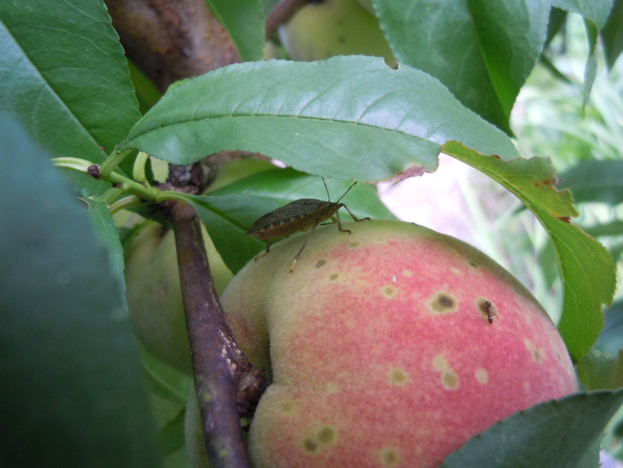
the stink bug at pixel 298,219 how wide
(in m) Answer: 0.007 m, roughly.
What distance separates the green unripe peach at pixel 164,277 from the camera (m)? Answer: 0.132 m or so.
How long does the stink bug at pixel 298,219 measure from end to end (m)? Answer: 0.018 m, roughly.
